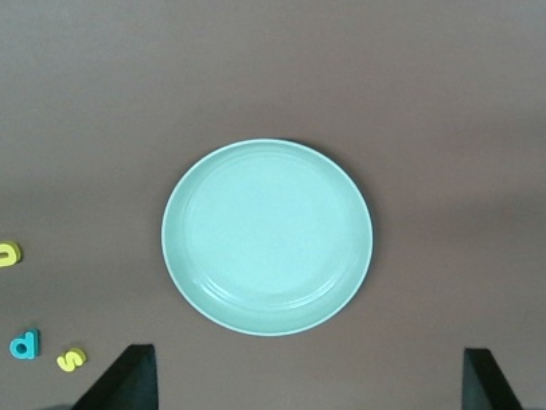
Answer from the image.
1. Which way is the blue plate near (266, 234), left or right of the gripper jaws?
left
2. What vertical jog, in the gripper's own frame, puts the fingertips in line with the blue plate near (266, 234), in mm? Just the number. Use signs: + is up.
-44
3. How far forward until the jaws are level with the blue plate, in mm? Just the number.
346
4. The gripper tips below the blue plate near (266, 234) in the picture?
yes
